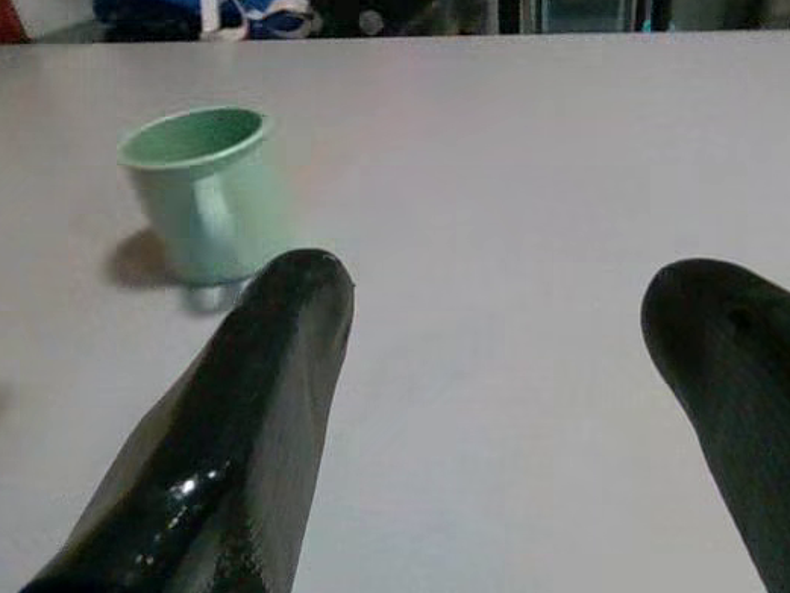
Operator: For a 2.9 centimeters opening, is the mug at 211,196 narrow enough?
A) Yes B) No
Robot: B
Operator: So how far away from us is the mug at 211,196 in this picture?
A) 51.6 centimeters B) 30.8 centimeters C) 18.4 centimeters D) 86.4 centimeters
Robot: B
